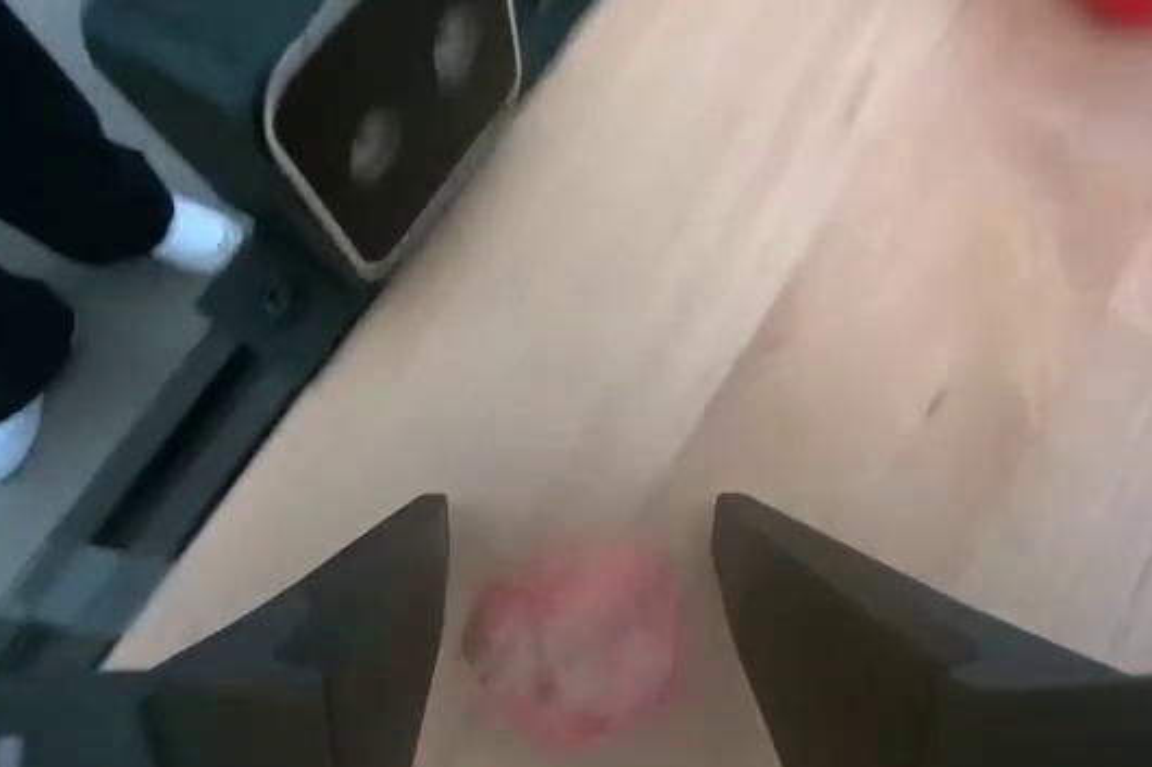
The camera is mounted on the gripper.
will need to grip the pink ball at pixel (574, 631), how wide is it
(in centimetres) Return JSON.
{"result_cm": 3.2}
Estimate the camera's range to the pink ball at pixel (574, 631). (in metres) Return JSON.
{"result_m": 0.107}
